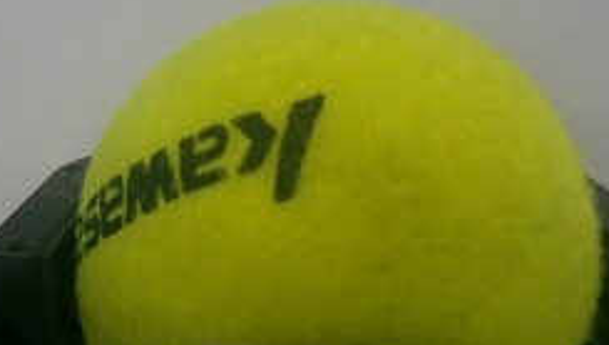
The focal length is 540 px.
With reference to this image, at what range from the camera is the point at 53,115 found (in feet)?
0.458

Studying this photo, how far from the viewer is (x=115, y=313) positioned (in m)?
0.058

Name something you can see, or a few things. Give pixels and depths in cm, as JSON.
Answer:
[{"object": "yellow-green tennis ball", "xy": [341, 246], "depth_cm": 5.1}]

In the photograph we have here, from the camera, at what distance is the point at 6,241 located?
0.232 feet

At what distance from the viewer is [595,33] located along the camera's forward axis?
13.2cm

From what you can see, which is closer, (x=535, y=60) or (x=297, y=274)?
(x=297, y=274)

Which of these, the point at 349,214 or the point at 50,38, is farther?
the point at 50,38

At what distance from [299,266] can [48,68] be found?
12.3 centimetres

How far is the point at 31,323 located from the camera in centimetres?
7.0

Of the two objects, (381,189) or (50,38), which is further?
(50,38)

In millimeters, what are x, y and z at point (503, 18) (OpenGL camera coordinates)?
(48, 37, -136)

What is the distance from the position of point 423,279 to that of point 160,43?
115mm

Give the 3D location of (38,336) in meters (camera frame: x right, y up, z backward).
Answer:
(-0.036, -0.022, -0.071)

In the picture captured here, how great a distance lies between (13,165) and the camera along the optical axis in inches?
5.33

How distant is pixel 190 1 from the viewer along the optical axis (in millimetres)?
148

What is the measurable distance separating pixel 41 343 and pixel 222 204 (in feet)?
0.127

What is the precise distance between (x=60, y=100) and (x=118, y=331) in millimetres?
101

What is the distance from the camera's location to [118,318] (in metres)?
0.058
